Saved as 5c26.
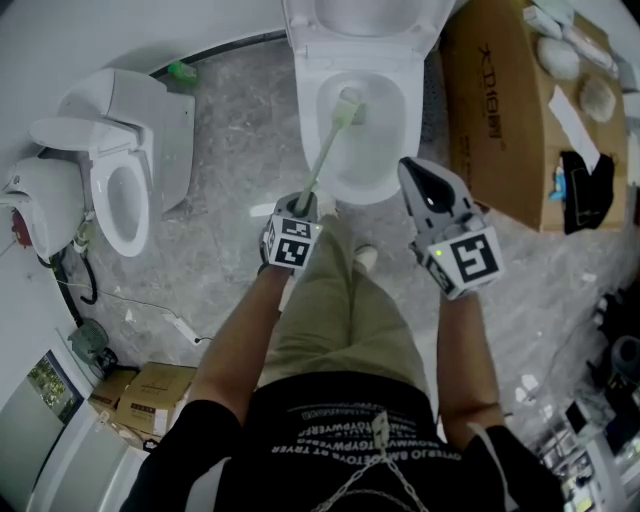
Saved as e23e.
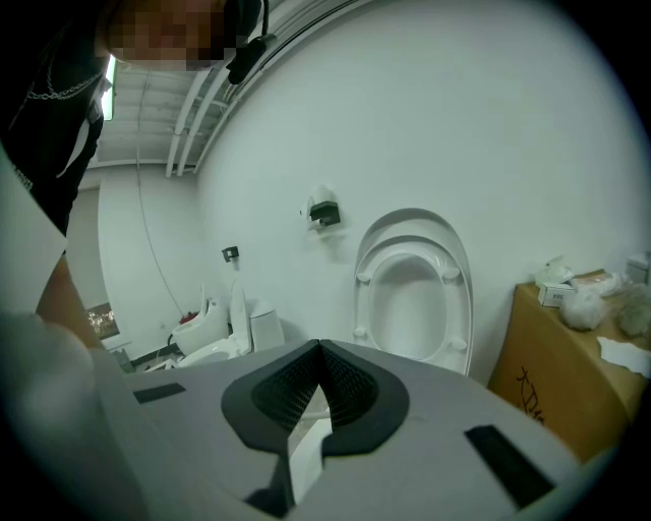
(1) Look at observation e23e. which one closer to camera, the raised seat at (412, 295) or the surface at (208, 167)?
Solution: the raised seat at (412, 295)
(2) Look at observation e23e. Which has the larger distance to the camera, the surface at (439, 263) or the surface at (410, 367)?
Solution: the surface at (439, 263)
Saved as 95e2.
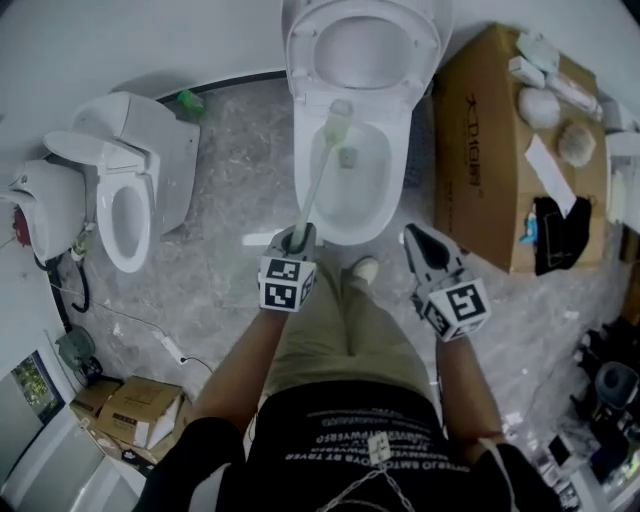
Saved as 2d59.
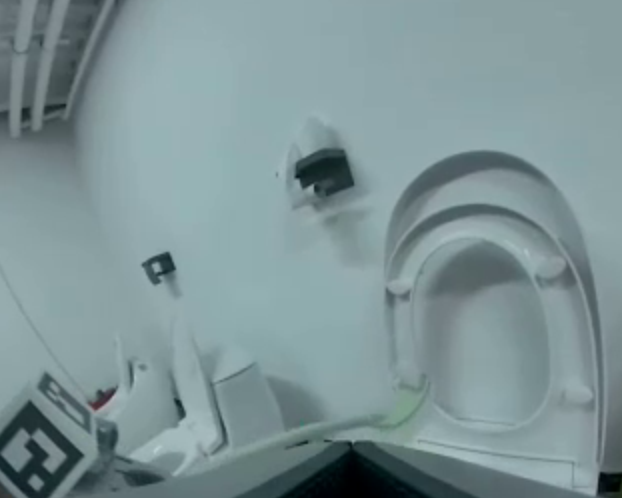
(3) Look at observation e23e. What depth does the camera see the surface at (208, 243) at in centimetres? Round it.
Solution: ~188 cm
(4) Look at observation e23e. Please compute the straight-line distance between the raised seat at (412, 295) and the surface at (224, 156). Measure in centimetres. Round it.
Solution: ~202 cm
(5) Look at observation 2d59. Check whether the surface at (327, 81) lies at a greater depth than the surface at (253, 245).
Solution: no
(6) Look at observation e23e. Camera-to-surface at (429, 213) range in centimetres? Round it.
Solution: ~38 cm
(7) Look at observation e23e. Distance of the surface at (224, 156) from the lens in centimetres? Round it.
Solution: ~129 cm
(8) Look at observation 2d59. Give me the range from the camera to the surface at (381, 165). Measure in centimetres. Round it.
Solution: ~73 cm
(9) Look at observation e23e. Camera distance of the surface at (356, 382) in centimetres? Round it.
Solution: ~6 cm
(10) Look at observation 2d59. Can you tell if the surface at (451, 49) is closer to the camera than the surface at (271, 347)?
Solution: yes
